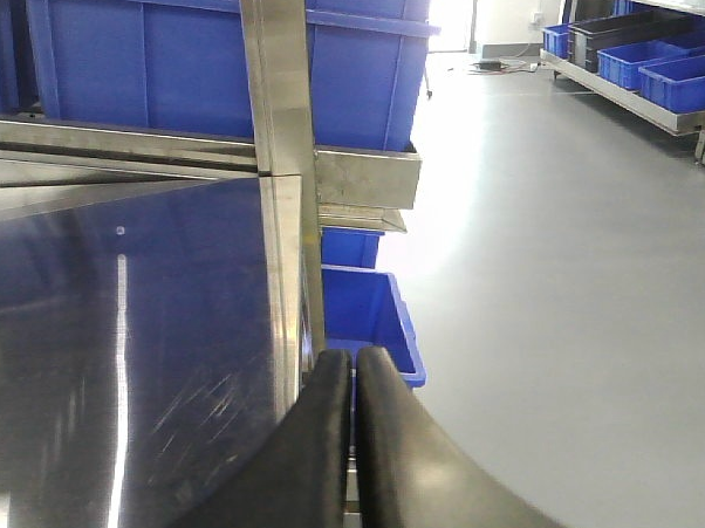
<question>Could you check if the gray floor located at (560, 276) is closer to the camera than 4.9m?
(a) No (b) Yes</question>
<answer>(b)</answer>
<question>Which is nearest the camera out of pixel (648, 437) and pixel (370, 208)?
(a) pixel (370, 208) (b) pixel (648, 437)</question>
<answer>(a)</answer>
<question>what depth is pixel (642, 405) at
(a) 1.45m (b) 2.56m</question>
<answer>(a)</answer>
<question>Estimate the distance from the camera to pixel (554, 185).
(a) 2.66m (b) 0.29m (c) 0.61m (d) 1.27m</question>
<answer>(a)</answer>
<question>Need to know if pixel (617, 168) is further from the camera than pixel (356, 384).
(a) No (b) Yes</question>
<answer>(b)</answer>
<question>How far is pixel (648, 437) located from the gray floor located at (560, 276)?
(a) 0.71m (b) 1.10m</question>
<answer>(a)</answer>
